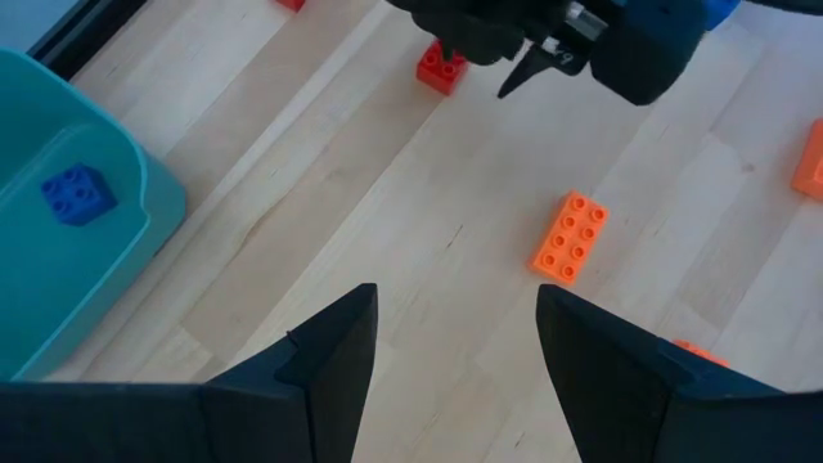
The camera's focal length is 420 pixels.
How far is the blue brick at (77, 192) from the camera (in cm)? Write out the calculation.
True size: about 3.9 cm
Endpoints: (64, 169), (92, 220)
Apparent size = sqrt((92 - 64)^2 + (220 - 169)^2) = 58 px
Distance = focal length * true size / apparent size = 420 * 3.9 / 58 = 28.2 cm
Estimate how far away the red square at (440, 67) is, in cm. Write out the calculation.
True size: about 3.4 cm
Endpoints: (422, 56), (459, 79)
Apparent size = sqrt((459 - 422)^2 + (79 - 56)^2) = 44 px
Distance = focal length * true size / apparent size = 420 * 3.4 / 44 = 32.5 cm
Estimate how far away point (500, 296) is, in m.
0.32
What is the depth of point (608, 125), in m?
0.34
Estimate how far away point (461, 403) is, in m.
0.30
